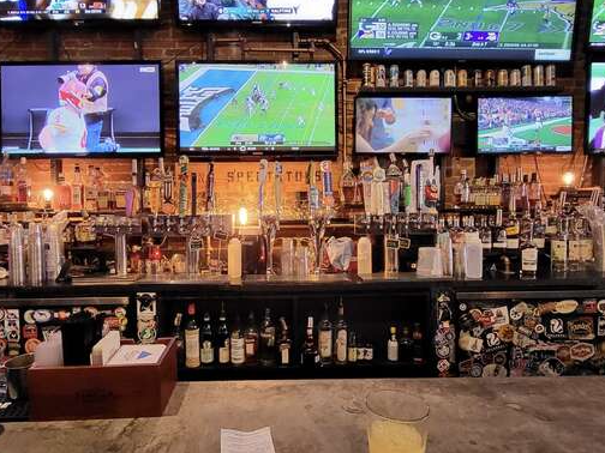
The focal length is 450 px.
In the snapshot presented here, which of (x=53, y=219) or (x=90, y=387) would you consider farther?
(x=53, y=219)

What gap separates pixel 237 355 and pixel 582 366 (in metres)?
2.30

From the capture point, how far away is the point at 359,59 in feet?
11.7

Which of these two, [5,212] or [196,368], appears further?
[5,212]

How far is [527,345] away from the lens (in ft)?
10.0

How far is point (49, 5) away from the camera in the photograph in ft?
10.6

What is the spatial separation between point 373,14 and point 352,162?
1.17m

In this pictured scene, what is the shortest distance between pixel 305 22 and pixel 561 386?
297 centimetres

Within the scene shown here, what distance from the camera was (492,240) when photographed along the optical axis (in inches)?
135

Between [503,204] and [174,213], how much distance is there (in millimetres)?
2725

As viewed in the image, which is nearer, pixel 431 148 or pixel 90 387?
pixel 90 387

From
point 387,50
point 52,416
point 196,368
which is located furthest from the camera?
point 387,50

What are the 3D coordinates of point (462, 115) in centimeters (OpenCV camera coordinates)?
(133, -94, 383)

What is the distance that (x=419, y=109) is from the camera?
3.68 meters

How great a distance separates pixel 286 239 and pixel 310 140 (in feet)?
2.64

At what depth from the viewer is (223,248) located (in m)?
3.57

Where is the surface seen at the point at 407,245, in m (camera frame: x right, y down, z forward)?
(0.79, 0.14, 3.48)

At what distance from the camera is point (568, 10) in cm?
369

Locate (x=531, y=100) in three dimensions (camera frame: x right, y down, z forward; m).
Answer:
(1.87, -1.05, 3.79)

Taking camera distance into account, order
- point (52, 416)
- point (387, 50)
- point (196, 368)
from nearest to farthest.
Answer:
1. point (52, 416)
2. point (196, 368)
3. point (387, 50)

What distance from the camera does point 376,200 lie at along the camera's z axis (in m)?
3.49

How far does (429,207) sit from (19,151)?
322cm

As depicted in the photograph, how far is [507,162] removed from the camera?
13.1ft
